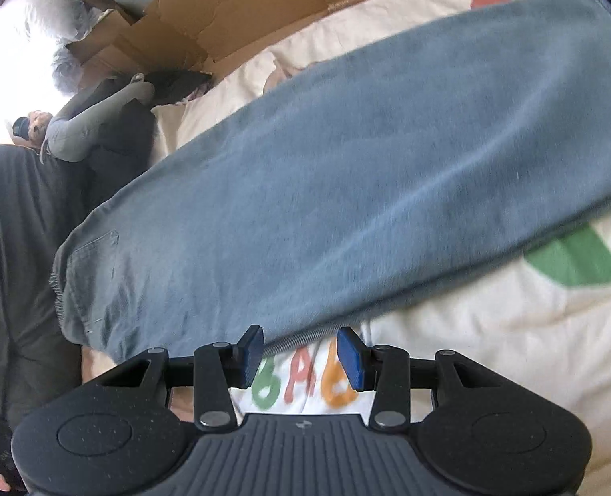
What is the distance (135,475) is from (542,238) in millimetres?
211

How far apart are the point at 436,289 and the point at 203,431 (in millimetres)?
160

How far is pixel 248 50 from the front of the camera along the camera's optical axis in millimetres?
477

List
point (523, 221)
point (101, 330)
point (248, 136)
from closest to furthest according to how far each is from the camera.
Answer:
1. point (523, 221)
2. point (248, 136)
3. point (101, 330)

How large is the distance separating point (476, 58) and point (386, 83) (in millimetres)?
85

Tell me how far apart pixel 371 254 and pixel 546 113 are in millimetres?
166

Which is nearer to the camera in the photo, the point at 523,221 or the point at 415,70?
the point at 523,221

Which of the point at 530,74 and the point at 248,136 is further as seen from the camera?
the point at 248,136

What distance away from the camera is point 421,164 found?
0.187 meters

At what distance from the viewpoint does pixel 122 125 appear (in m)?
0.417

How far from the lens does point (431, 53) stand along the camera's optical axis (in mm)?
206

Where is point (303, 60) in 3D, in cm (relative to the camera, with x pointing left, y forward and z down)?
(0.4, 36.0, -26.5)

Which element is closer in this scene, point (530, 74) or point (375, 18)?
point (530, 74)

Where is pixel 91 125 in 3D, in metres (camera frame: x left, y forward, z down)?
(0.387, 0.405, -0.229)

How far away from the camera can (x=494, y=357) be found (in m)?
0.145

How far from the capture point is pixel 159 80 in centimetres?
52.8

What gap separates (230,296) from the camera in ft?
0.841

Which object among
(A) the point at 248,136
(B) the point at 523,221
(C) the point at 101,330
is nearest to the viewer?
(B) the point at 523,221

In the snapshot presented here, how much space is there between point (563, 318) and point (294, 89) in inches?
12.02

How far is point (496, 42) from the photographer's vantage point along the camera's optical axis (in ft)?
0.565

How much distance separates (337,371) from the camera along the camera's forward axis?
0.187m

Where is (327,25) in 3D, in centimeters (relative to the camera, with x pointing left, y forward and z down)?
(-3.1, 36.3, -34.3)

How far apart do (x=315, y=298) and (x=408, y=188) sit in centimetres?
9.9
